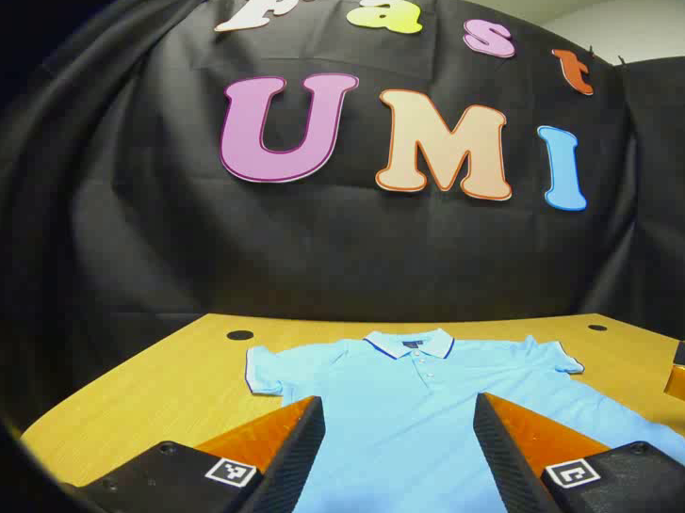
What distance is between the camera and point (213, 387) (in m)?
0.339

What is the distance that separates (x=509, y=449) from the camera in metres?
0.074

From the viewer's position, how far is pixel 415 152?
0.630 metres

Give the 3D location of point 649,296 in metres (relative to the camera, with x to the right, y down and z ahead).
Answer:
(0.889, 0.118, 0.529)

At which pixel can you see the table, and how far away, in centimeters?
[178,380], 34.2 centimeters

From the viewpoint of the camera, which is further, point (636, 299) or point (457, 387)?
point (636, 299)

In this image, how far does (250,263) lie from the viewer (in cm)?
66.2

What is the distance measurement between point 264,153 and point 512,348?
68.1cm

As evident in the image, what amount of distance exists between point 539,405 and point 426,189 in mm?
533

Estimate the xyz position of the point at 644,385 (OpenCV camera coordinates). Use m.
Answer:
(0.423, 0.211, 0.226)

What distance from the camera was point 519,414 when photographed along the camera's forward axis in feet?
0.322

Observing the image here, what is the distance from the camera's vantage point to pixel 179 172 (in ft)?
2.057

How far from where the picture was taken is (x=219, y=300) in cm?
67.6

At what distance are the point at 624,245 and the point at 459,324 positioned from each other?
1.999 ft

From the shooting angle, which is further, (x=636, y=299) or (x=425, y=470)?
(x=636, y=299)

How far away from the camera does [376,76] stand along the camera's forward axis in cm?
62.9

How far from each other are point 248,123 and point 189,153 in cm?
16.1

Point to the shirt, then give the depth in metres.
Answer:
(404, 418), 0.276 metres

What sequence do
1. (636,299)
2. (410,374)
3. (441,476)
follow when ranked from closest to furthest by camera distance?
(441,476) → (410,374) → (636,299)
